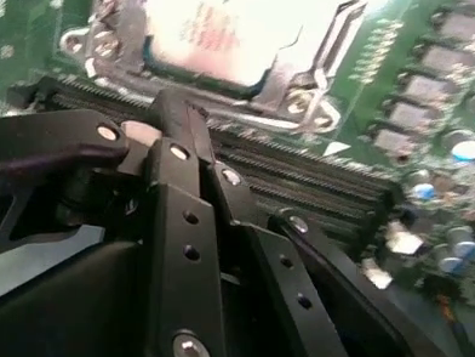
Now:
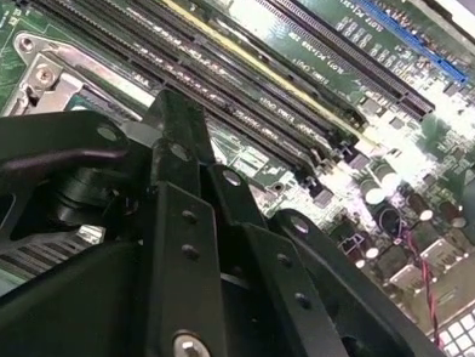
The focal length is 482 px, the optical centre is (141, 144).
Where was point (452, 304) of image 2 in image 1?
out of view
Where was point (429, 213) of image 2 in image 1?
out of view
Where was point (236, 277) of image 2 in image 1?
on the gripper
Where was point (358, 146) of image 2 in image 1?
out of view
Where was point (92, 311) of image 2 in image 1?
on the gripper
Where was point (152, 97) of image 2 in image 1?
out of view
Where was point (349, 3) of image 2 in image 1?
out of view
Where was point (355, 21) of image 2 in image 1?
out of view
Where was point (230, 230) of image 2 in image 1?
on the gripper
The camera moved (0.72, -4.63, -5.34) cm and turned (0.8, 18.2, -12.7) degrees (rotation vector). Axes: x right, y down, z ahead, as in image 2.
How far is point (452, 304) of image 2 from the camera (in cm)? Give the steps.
In image 1: out of view, so can't triangulate
Depth by eye ≈ 20.9 cm
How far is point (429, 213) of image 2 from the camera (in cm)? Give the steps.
In image 1: out of view, so can't triangulate
Depth by eye ≈ 21.0 cm
